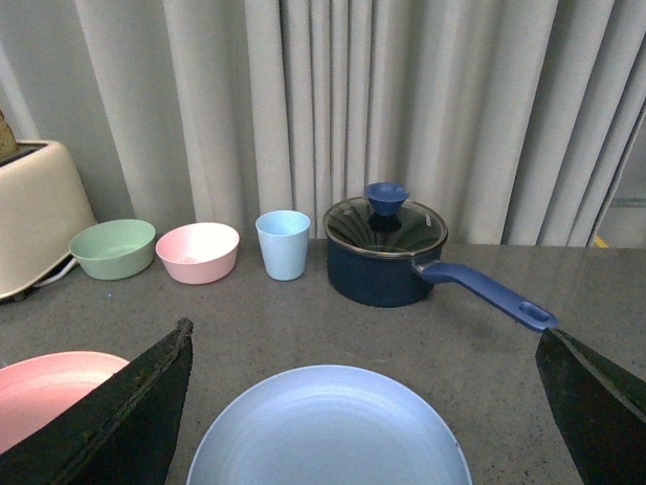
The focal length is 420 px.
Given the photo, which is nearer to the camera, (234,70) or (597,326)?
(597,326)

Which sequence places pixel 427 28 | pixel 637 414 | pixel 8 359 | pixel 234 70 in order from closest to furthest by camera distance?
pixel 637 414
pixel 8 359
pixel 427 28
pixel 234 70

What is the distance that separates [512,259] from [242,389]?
47.5 cm

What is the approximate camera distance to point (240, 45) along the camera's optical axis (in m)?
0.588

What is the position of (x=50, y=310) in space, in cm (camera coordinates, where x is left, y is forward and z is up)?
(36.2, 55.2, -9.1)

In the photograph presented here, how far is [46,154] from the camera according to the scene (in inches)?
23.53

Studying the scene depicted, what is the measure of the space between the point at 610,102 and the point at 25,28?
2.659ft

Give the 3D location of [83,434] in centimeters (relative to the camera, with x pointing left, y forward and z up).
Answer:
(3.7, 6.3, -2.9)

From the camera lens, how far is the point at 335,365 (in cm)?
46.7

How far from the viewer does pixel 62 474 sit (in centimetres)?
5.7

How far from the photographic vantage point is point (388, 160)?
2.175ft

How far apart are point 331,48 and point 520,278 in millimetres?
432

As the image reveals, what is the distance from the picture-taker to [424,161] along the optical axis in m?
0.653

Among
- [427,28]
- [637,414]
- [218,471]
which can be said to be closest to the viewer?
[637,414]

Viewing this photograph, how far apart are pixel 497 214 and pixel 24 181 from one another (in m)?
0.701

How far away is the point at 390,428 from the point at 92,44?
600 mm

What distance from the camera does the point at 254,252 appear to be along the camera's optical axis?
68.5 cm

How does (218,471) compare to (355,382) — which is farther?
(355,382)

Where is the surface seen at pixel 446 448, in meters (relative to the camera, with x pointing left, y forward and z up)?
(-0.106, 0.352, -0.177)

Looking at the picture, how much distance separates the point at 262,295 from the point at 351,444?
0.259 meters

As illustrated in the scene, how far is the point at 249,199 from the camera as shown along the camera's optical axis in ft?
2.357

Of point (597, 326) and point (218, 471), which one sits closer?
point (218, 471)

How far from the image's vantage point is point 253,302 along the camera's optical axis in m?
0.568
